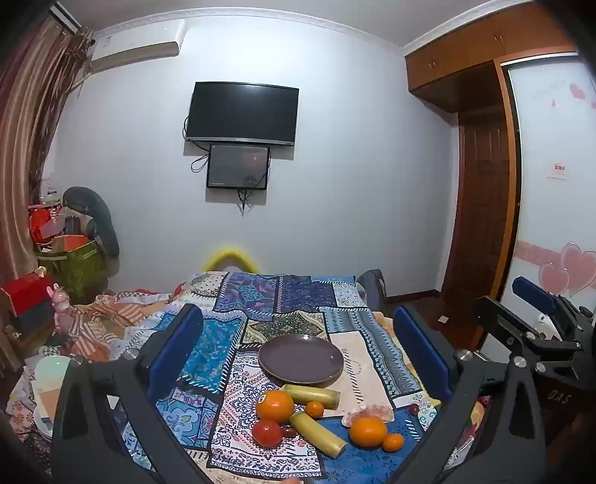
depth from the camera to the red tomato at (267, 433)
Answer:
Approx. 0.247 metres.
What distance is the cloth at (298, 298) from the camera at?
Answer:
Approx. 0.781 metres.
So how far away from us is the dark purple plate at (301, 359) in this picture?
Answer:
Approx. 0.481 metres.
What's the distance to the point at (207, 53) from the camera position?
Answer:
Approx. 1.160 metres.
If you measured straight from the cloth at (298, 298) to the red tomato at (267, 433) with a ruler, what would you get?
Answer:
Approx. 0.542 metres.
